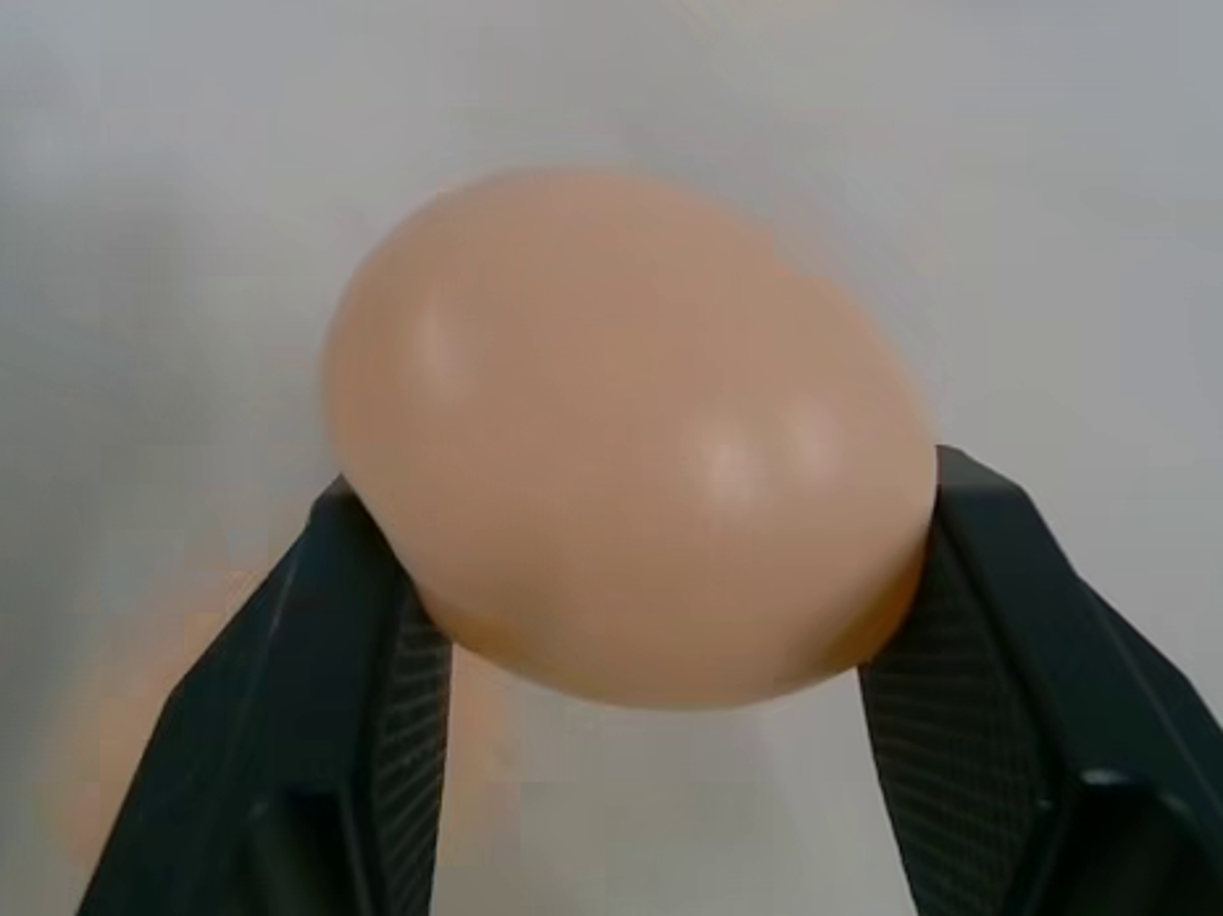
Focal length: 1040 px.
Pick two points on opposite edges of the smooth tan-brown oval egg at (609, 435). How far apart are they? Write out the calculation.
Actual span ≈ 4.6 cm
Opposite edges: (344, 302), (894, 578)
Apparent span = √((894 - 344)² + (578 - 302)²) = 615 px
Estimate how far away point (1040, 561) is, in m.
0.072
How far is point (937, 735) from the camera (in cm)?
7.2
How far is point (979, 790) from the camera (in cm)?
6.6
